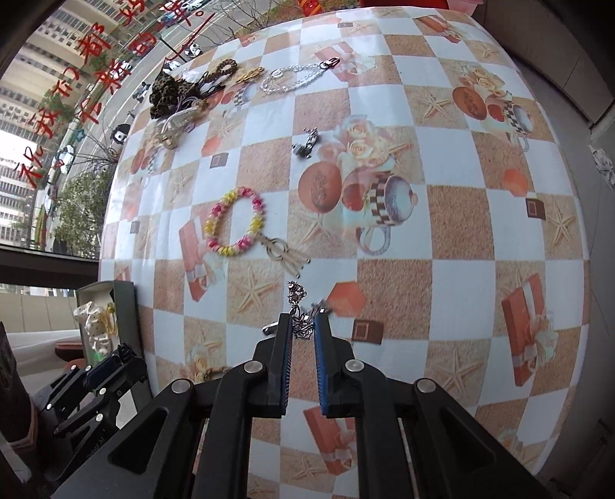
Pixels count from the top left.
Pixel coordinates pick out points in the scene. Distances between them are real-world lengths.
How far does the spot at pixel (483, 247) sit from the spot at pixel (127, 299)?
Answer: 42.0 cm.
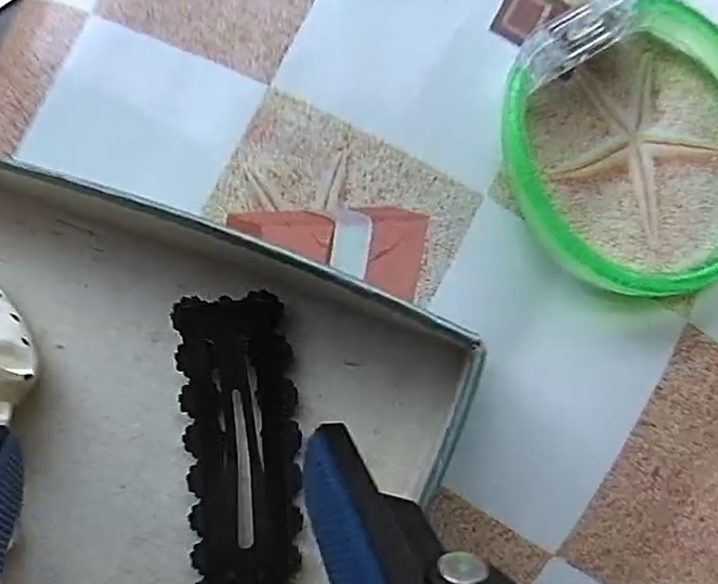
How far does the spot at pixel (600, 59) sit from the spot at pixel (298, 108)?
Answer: 8.4 cm.
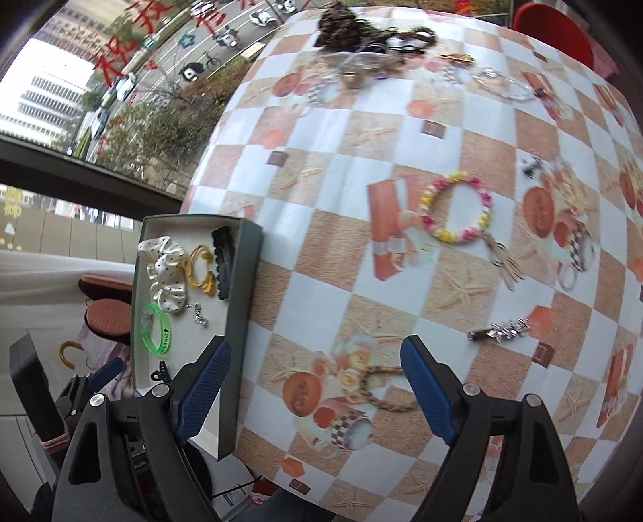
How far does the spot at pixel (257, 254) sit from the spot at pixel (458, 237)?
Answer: 19.7 cm.
